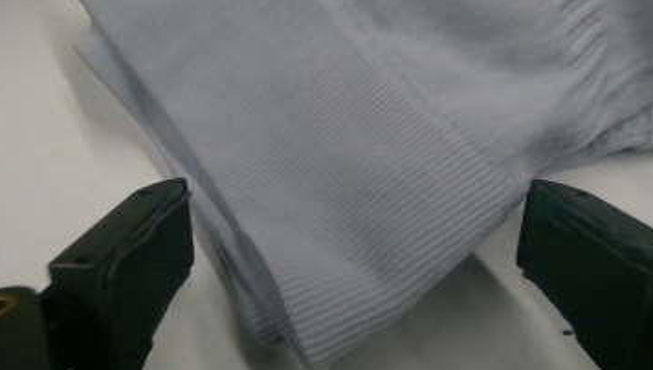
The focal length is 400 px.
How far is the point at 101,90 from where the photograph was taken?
137 mm

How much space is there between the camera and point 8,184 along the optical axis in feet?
0.393

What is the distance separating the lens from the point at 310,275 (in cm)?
7.6

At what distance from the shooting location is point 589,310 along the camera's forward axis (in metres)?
0.070

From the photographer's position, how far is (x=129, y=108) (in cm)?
13.2

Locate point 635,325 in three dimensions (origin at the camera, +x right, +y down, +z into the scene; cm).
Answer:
(4.7, 2.1, 6.2)

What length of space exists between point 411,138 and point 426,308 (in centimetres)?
5.0

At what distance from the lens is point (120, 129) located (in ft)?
0.426

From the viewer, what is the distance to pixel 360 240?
3.16 inches

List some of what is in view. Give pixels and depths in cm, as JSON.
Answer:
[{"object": "garment", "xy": [373, 90], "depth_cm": 8.9}]

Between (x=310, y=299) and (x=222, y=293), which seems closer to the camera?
(x=310, y=299)

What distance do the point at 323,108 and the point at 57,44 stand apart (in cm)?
12.1

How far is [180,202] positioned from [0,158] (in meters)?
0.085

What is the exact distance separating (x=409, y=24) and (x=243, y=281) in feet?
0.244

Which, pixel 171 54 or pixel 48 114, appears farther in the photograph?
pixel 48 114

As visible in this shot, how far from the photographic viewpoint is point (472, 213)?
0.077 meters

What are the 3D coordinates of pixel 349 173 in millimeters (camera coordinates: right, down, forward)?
(5, -3, 85)

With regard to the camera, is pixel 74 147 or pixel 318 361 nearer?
pixel 318 361
